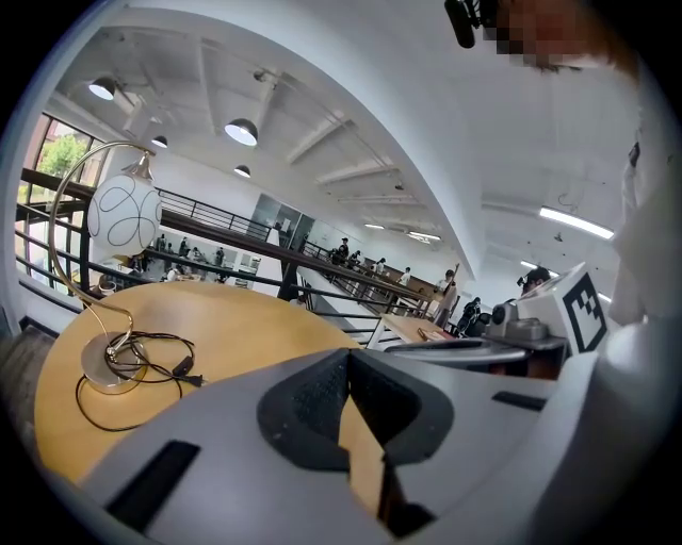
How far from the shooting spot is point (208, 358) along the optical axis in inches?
11.96

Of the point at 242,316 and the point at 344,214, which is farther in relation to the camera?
the point at 344,214

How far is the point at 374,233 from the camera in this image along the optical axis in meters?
6.08

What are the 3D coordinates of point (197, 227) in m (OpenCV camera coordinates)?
(-0.747, -0.234, 0.645)

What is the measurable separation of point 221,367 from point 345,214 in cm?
637.3

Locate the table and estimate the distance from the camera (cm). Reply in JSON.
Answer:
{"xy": [236, 318], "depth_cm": 50.5}

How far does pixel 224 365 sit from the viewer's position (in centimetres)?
31.3

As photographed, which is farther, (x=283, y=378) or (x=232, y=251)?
(x=232, y=251)

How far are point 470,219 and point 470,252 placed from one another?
87.0 centimetres

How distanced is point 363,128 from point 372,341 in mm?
1873

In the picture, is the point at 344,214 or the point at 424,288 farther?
the point at 344,214

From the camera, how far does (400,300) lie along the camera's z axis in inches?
130.26

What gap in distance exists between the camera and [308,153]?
4.08 meters

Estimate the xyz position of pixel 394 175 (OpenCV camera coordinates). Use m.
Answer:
(1.212, -2.289, 3.332)

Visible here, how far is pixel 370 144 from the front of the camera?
8.833 feet

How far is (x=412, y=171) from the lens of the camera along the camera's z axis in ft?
4.55

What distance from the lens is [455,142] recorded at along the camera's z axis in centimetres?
155.5

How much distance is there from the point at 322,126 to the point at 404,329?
4.19 metres
